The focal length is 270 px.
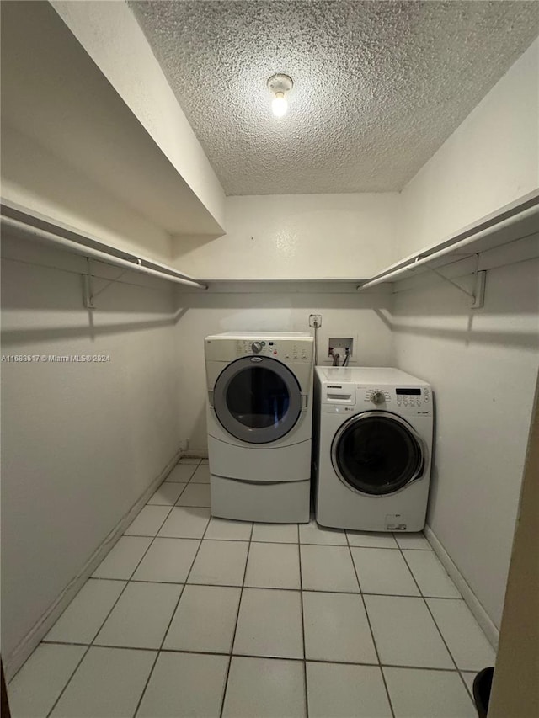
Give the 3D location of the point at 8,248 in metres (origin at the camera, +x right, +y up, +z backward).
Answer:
(-0.91, 0.38, -0.92)

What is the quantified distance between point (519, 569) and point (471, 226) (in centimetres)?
95

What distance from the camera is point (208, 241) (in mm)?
2279

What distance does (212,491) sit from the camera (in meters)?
1.72

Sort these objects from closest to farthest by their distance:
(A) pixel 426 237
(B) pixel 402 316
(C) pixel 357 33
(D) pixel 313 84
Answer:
(C) pixel 357 33 < (D) pixel 313 84 < (A) pixel 426 237 < (B) pixel 402 316

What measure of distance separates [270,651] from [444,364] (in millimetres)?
1532

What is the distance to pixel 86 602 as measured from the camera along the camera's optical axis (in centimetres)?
121

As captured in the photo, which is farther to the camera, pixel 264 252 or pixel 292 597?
pixel 264 252

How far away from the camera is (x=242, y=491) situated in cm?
170

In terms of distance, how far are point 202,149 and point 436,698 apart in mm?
2721

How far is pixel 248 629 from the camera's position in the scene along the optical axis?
1112mm

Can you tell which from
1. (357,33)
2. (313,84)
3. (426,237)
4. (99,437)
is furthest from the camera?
(426,237)

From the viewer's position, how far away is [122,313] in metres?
1.62

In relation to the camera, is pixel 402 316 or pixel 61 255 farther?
pixel 402 316

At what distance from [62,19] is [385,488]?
2.17m

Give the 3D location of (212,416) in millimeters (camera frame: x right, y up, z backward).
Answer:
(-351, -354, -1648)

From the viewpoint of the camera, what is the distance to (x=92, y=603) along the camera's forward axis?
1.20 metres

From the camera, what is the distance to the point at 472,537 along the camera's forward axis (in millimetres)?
1216

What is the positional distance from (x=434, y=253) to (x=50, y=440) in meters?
1.83

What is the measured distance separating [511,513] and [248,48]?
202 centimetres

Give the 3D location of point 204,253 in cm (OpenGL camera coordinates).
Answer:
(-56, 90, -229)

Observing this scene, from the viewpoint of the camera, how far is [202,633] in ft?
3.59

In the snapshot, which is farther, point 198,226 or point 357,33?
point 198,226
